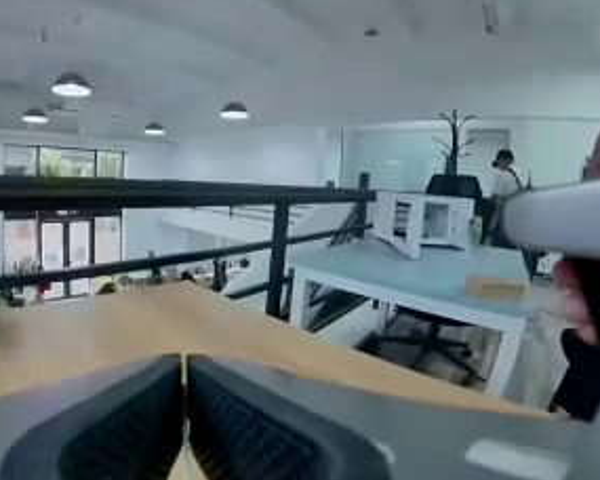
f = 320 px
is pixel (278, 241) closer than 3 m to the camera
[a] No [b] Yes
b
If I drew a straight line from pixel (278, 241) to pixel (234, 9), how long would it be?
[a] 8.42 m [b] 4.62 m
b
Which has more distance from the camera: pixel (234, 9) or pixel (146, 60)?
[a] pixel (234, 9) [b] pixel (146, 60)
b
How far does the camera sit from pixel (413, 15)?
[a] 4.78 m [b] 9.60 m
a
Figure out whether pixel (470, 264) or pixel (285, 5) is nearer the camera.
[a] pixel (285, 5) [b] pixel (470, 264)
b
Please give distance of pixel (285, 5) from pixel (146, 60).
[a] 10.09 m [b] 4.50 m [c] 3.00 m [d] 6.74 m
c
